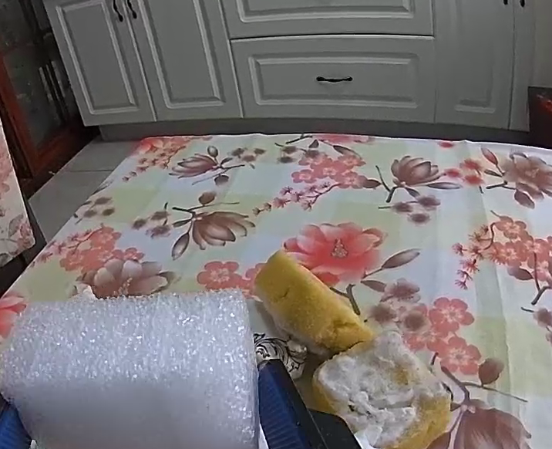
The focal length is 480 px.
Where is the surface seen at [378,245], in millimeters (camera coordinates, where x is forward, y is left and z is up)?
(356, -78, -15)

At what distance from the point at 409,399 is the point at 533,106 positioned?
5.025 feet

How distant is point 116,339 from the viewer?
0.090 m

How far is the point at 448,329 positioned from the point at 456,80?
1.493m

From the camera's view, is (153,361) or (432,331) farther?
(432,331)

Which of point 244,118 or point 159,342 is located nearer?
point 159,342

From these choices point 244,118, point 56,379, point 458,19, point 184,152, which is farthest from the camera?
point 244,118

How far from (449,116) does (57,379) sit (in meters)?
1.755

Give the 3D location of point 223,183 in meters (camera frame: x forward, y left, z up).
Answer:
(0.450, 0.049, 0.039)

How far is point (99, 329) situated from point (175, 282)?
0.841 feet

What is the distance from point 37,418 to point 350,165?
0.401 m

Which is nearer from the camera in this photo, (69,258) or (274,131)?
(69,258)

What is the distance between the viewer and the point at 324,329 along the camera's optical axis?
0.242 meters

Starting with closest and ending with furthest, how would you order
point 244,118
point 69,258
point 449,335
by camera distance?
point 449,335 < point 69,258 < point 244,118

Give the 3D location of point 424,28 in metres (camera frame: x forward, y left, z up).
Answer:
(1.479, -0.538, 0.652)

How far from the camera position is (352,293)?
1.045 feet

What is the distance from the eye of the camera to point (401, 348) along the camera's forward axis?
0.243m

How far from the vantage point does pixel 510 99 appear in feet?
5.017

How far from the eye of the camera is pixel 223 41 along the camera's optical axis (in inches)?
65.72

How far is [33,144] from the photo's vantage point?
6.397 feet

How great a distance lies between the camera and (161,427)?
0.087 m

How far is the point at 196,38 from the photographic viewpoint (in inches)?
66.14

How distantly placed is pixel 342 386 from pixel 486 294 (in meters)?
0.142
